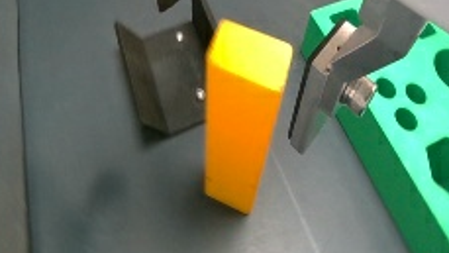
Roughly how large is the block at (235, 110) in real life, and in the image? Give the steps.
Real size: about 14.6 cm
Opposite edges: (213, 197), (256, 32)
Apparent size = sqrt((256 - 213)^2 + (197 - 32)^2) = 171 px
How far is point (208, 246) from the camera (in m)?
0.291
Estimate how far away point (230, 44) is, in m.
0.198
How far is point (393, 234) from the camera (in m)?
0.301
